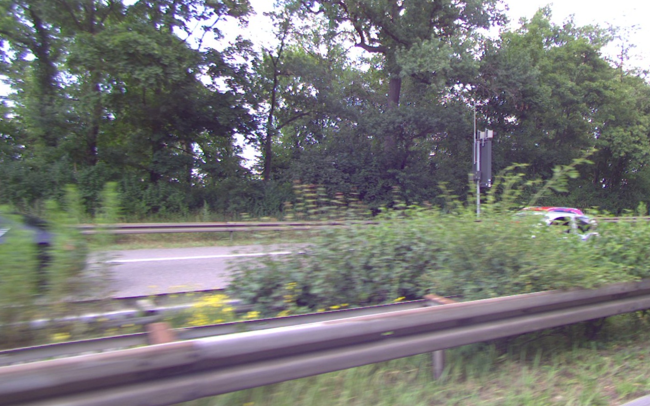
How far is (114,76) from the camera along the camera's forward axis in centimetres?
1715

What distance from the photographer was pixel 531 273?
3.33 m

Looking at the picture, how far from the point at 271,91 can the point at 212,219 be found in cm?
664

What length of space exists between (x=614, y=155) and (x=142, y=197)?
2806 cm

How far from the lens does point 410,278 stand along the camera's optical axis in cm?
458

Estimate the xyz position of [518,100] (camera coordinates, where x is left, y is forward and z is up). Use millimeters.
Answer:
(-10848, 24581, 5525)

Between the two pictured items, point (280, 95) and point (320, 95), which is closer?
point (320, 95)

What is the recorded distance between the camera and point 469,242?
157 inches

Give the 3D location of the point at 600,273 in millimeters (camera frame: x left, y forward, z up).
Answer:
(-2307, 3637, -568)

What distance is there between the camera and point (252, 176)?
21057mm

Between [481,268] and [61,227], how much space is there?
3267 mm

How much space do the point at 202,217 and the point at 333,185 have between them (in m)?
6.22

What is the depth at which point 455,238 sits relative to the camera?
410 cm

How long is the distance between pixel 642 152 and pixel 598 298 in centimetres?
2898

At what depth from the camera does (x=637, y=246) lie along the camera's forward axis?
14.1 ft

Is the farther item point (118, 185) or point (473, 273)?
point (118, 185)

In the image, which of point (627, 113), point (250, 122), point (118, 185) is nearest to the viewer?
point (118, 185)

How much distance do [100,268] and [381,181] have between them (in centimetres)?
2030

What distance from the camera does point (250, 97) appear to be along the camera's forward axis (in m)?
18.9

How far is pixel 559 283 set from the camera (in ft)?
11.8

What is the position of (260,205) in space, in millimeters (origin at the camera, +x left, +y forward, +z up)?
(2858, 20682, -98)

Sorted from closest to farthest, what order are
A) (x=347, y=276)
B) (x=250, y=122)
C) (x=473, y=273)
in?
(x=473, y=273) → (x=347, y=276) → (x=250, y=122)

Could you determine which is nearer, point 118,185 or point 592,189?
point 118,185
